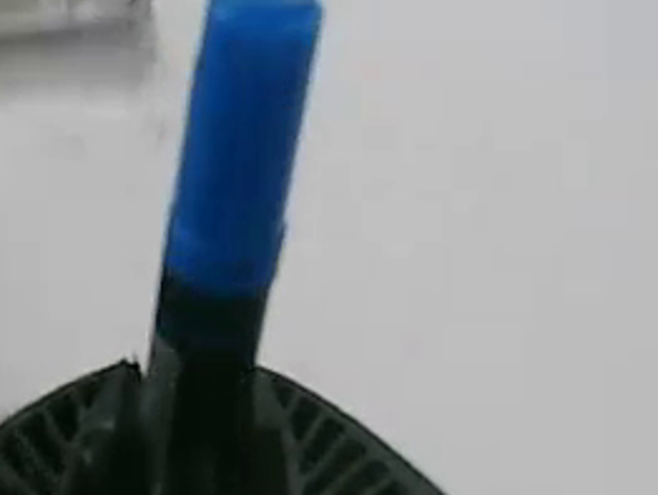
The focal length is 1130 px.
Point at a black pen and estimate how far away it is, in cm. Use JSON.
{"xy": [234, 134], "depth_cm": 10.7}
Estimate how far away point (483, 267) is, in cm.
44.8
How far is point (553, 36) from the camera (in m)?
0.417
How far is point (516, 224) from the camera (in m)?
0.436
